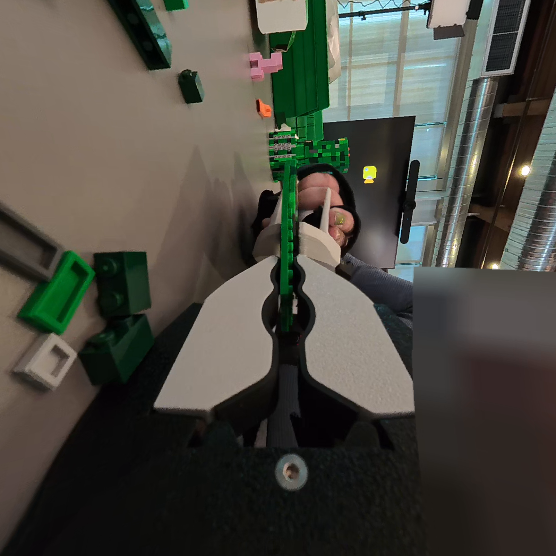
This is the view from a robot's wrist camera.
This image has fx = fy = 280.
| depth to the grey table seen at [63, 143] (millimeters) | 64 |
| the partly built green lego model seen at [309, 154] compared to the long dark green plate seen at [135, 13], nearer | long dark green plate |
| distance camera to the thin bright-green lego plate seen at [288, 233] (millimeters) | 129 |
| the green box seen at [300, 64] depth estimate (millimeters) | 628 |
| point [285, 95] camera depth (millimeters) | 646 |
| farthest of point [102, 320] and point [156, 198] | point [156, 198] |
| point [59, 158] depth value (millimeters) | 63 |
